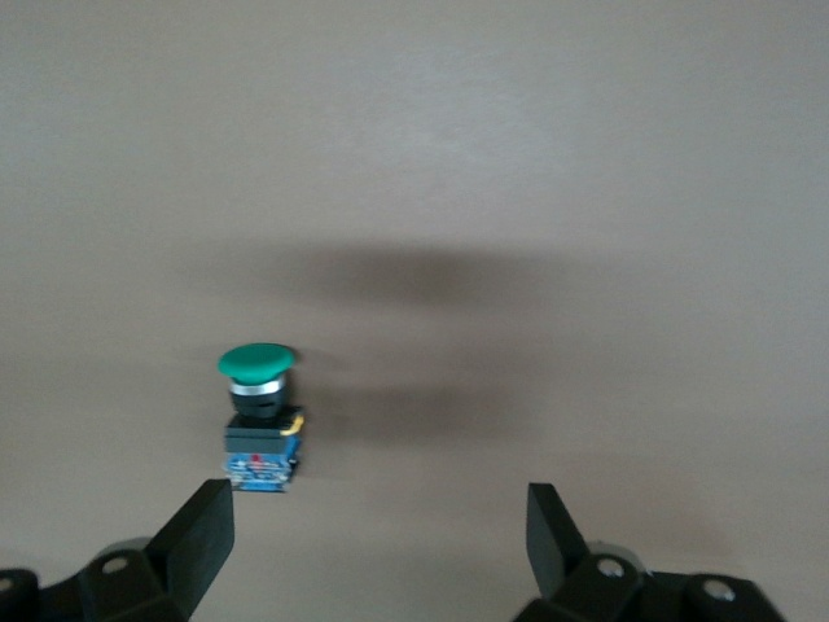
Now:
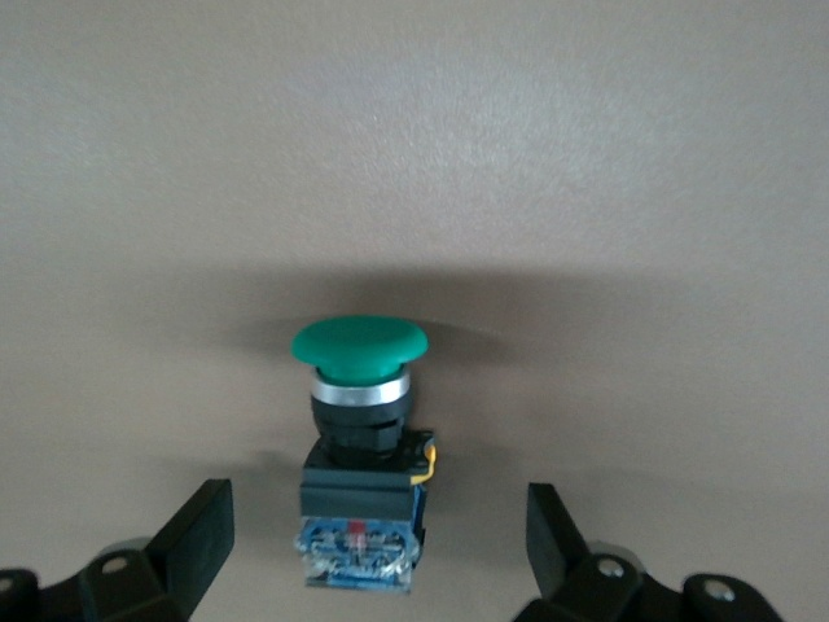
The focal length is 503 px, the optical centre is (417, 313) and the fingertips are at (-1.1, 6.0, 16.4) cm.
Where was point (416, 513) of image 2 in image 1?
[289, 451]
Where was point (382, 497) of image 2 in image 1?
[268, 442]
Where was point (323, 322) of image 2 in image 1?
[237, 349]
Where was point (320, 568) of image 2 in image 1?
[237, 480]
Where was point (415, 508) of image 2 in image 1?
[289, 447]
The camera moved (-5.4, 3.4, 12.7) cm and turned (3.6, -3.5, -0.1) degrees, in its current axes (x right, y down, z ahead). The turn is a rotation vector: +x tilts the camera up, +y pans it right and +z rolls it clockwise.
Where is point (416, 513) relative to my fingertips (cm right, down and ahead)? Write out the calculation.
Match in image 1: (289, 451)
Lens distortion: small
With the camera's turn undone = (289, 451) rotated by (-3.6, 3.5, 0.1) degrees = (319, 483)
Disparity in x = 319 - 416 = -97 px
Pixels from centre = 319 - 417 = -98 px
Depth = (focal length * move right - pixels from centre * move ahead) / disparity = (503 * (-5.4) - (-98) * 12.7) / (-97) = (-2716.2 - (-1244.6)) / (-97) = -1471.6 / (-97) = 15.2 cm
Right of the camera = (x - centre x) * depth / focal length = (416 - 417) * 15.2 / 503 = 0.0 cm
Down from the camera = (y - centre y) * depth / focal length = (513 - 313) * 15.2 / 503 = 6.0 cm
From the fingertips = (right, down, depth) - fingertips = (0.0, 6.0, 15.2) - (-1.1, 6.0, 16.4) = (1.1, 0.0, -1.2) cm
Would closing now pinch that exact spot? yes
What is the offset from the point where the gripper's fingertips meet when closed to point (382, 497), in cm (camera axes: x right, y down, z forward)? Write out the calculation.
Match in image 1: (268, 442)
Lens distortion: small
With the camera's turn undone = (268, 442) rotated by (-3.6, 3.5, 0.1) degrees = (298, 474)
Disparity in x = 298 - 382 = -84 px
Pixels from centre = 298 - 417 = -119 px
Depth = (focal length * move right - pixels from centre * move ahead) / disparity = (503 * (-5.4) - (-119) * 12.7) / (-84) = (-2716.2 - (-1511.3)) / (-84) = -1204.9 / (-84) = 14.3 cm
Right of the camera = (x - centre x) * depth / focal length = (382 - 417) * 14.3 / 503 = -1.0 cm
Down from the camera = (y - centre y) * depth / focal length = (497 - 313) * 14.3 / 503 = 5.2 cm
From the fingertips = (right, down, depth) - fingertips = (-1.0, 5.2, 14.3) - (-1.1, 6.0, 16.4) = (0.1, -0.8, -2.1) cm
Would closing now pinch that exact spot? yes
